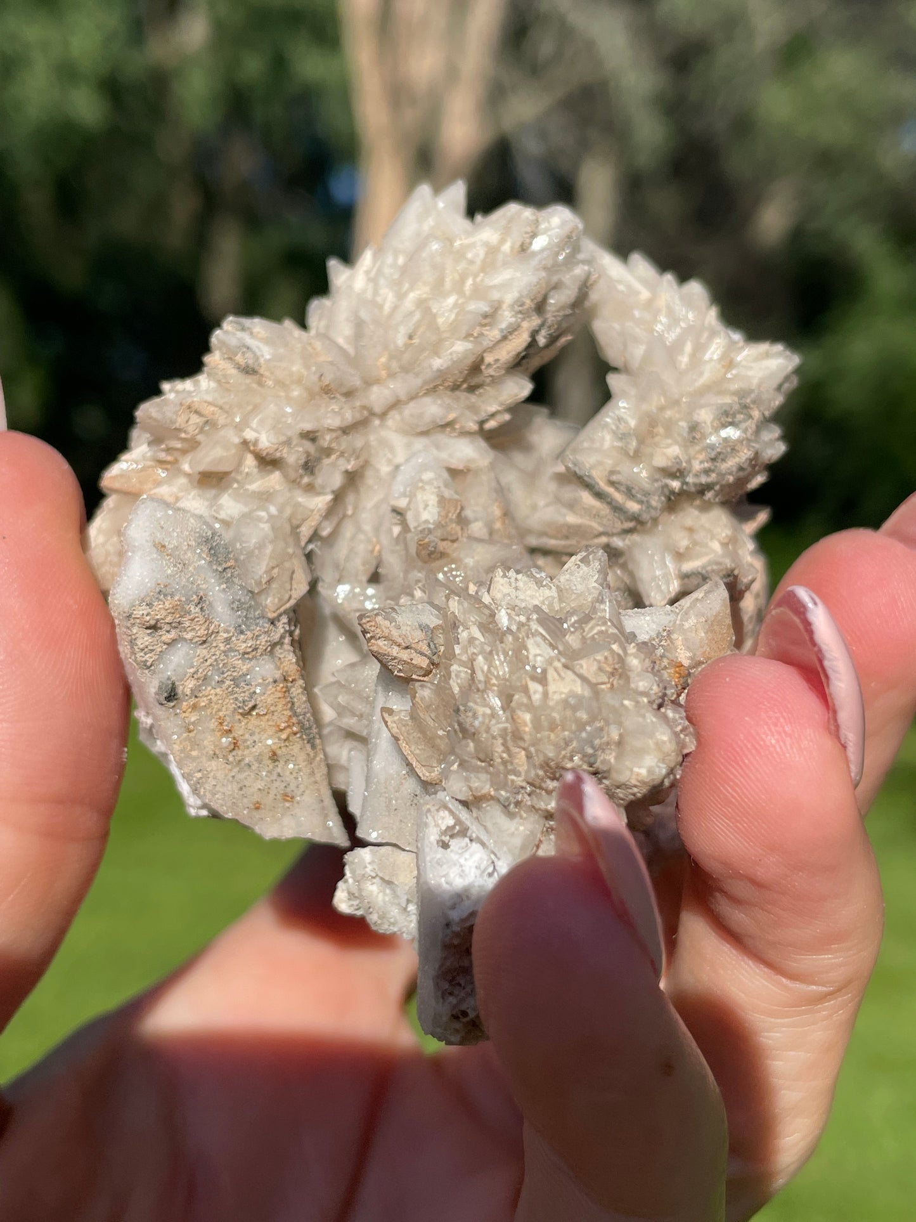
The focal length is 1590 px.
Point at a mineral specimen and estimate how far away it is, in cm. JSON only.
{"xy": [442, 564], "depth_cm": 14.8}
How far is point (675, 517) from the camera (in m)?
0.157
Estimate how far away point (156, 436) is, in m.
0.155
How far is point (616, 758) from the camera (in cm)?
12.9
